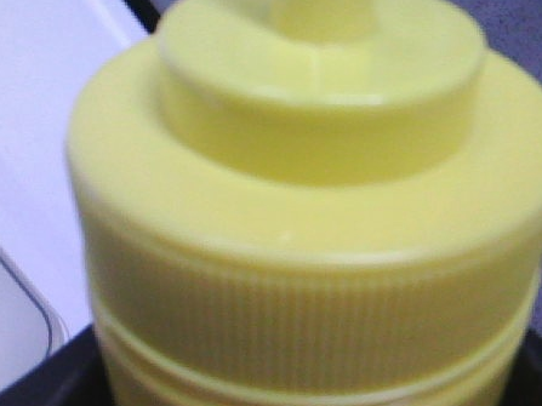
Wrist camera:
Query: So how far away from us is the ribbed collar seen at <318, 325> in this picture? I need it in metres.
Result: 0.059 metres.
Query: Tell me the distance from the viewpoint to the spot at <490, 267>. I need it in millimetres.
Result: 60 millimetres.
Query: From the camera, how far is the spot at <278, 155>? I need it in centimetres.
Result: 6.0 centimetres.
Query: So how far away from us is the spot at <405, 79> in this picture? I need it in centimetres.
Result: 6.0 centimetres.
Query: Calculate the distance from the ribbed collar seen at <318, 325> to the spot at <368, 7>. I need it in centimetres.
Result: 3.6 centimetres.
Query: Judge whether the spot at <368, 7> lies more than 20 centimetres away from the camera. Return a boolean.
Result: False
